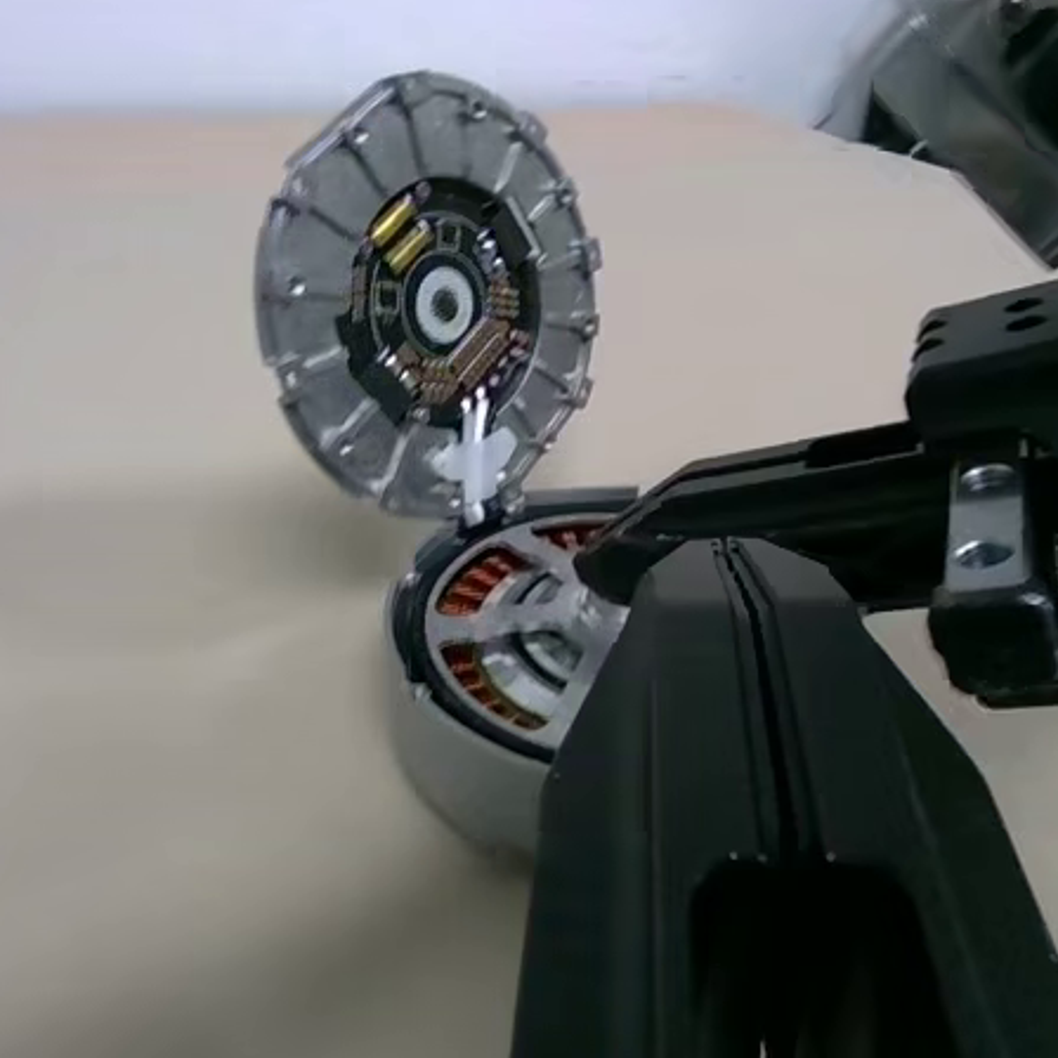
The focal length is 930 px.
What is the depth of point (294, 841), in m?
0.169
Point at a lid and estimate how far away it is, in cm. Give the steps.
Position in the image: (428, 256)
Edges: (402, 513), (450, 79)
Apparent size = sqrt((450 - 402)**2 + (513 - 79)**2) = 437 px
True size ~ 9.1 cm
Distance = focal length * true size / apparent size = 930 * 9.1 / 437 = 19.4 cm
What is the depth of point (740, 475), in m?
0.169
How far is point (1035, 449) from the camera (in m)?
0.127
